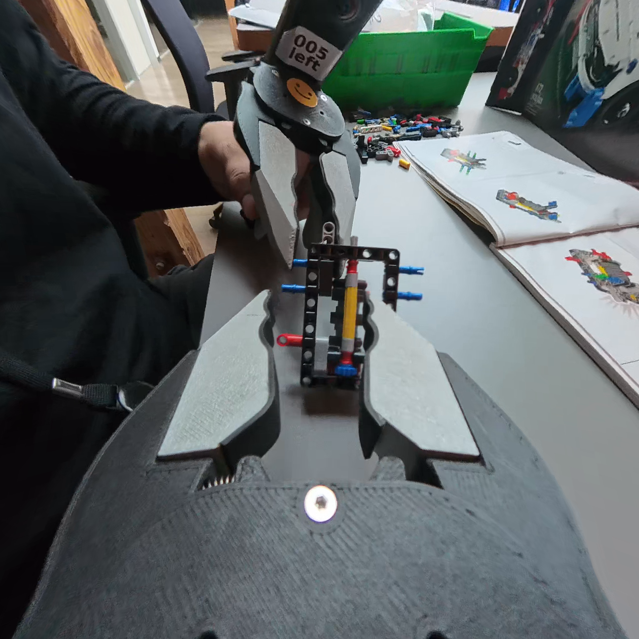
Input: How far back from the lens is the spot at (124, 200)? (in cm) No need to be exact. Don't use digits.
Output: Thirty-three centimetres
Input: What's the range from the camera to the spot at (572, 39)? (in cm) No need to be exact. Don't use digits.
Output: Thirty-eight centimetres
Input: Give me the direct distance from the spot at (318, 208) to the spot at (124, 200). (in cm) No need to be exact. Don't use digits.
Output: Twenty-seven centimetres
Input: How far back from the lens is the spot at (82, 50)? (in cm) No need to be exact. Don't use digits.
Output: Sixty-one centimetres
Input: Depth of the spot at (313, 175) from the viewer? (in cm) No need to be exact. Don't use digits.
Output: Twenty centimetres
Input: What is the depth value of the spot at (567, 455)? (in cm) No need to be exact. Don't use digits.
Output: Sixteen centimetres
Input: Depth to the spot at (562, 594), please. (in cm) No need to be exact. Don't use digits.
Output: Four centimetres
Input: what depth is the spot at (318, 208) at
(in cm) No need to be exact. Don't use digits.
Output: Twenty-one centimetres
